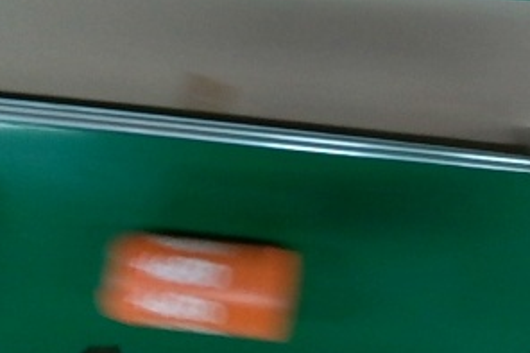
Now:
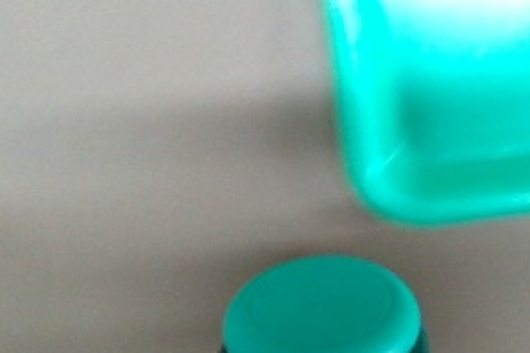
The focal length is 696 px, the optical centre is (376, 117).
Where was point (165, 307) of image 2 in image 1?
[40, 15]
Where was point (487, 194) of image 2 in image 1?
out of view
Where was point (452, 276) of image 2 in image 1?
[255, 29]
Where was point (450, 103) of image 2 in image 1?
out of view
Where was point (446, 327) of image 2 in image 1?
[246, 66]
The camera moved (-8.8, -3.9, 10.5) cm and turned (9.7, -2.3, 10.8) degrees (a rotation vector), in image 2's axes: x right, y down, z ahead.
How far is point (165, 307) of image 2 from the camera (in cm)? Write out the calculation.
Match in image 1: (40, 15)
Lens distortion: small
Corrected for the turn = (40, 15) rotated by (-9.7, 2.3, -10.8) degrees = (73, 194)
Disparity in y = 194 - 307 = -113 px
Pixels from centre = 194 - 117 = 77 px
Depth = (focal length * move down - pixels from centre * move ahead) / disparity = (696 * (-3.9) - 77 * 10.5) / (-113) = (-2714.4 - 808.5) / (-113) = -3522.9 / (-113) = 31.2 cm
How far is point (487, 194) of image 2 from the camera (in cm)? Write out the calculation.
Match in image 1: out of view, so can't triangulate
Depth: about 27.2 cm
